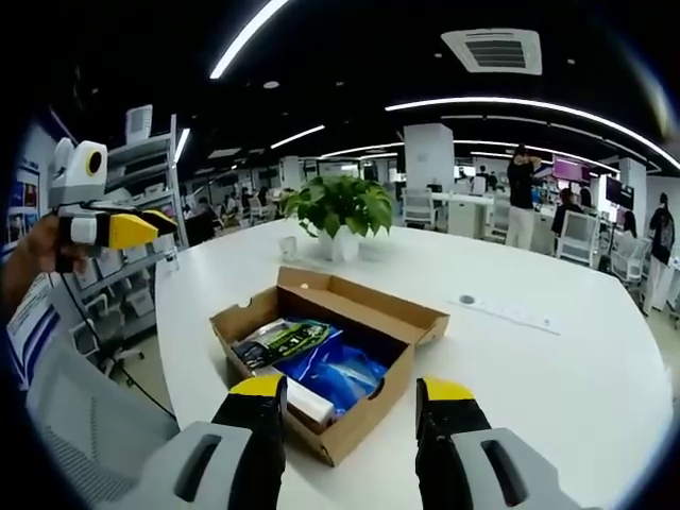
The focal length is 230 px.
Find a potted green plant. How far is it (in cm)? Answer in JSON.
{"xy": [340, 205], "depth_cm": 66.1}
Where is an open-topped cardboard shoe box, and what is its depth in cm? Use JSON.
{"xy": [367, 300], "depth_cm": 47.5}
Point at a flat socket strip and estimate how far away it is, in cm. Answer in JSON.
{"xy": [508, 312], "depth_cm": 41.2}
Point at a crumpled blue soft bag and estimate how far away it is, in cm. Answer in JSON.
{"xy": [338, 366], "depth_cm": 26.5}
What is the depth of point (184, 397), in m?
0.257
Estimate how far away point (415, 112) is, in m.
3.946
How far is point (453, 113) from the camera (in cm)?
374.5
